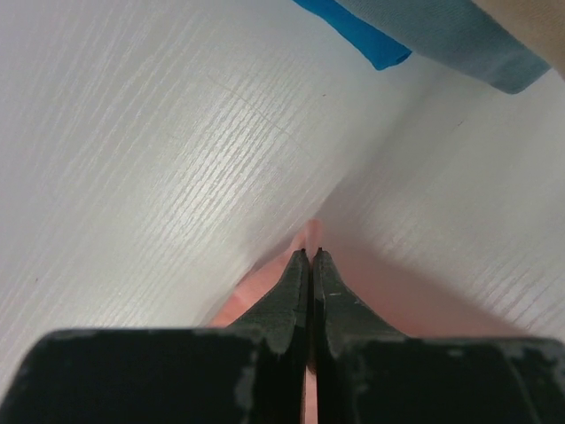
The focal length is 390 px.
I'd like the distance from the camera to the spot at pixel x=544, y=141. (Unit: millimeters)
About 154mm from the camera.
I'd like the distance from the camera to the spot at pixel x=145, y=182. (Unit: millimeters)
About 186mm from the camera.
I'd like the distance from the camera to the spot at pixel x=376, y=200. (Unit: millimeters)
About 172mm from the camera.
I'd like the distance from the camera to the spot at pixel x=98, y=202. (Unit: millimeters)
About 192mm from the camera.
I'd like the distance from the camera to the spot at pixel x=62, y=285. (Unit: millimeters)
About 208mm from the camera.
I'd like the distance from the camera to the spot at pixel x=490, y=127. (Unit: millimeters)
About 156mm from the camera.
